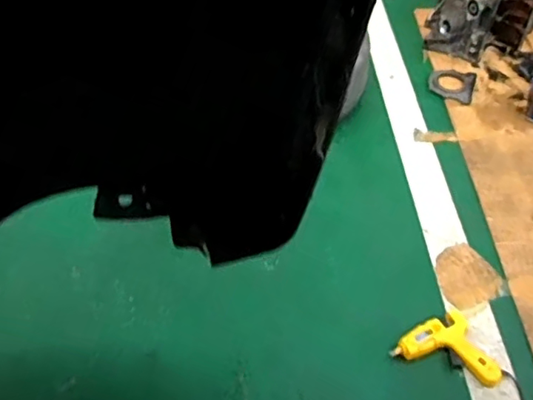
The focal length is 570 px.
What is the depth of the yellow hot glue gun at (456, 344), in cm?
116.3
